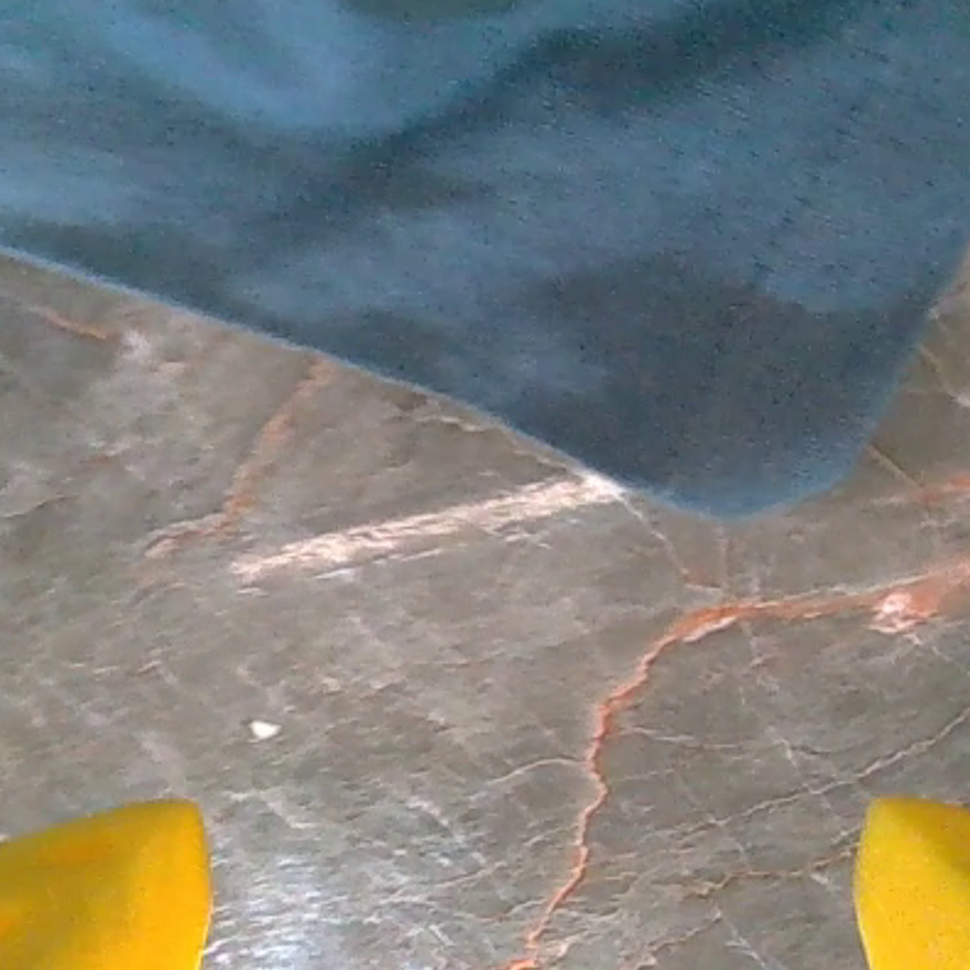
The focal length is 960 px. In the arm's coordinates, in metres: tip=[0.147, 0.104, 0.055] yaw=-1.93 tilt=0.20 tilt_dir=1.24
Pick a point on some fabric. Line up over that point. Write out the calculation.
Fabric: pixel (633, 177)
Spot straight below the gripper: (592, 603)
Error right in the image ≈ 0.003 m
Error up in the image ≈ 0.055 m
Image right, in the arm's axes = (cos(yaw), sin(yaw)) = (cos(-1.93), sin(-1.93)) = (-0.352, -0.936)
Image up, in the arm's axes = (-sin(yaw), cos(yaw)) = (0.936, -0.352)
Move = error right × image right + error up × image up = 0.003 × (-0.352, -0.936) + 0.055 × (0.936, -0.352) = (0.050, -0.022) m
Goal = tip + move = (0.147, 0.104) + (0.050, -0.022) = (0.197, 0.082) m
Distance to move = √(0.050² + (-0.022)²) = 0.055 m
Lined up before moving (within 0.02 m)? 0.055 ≥ 0.02, so no
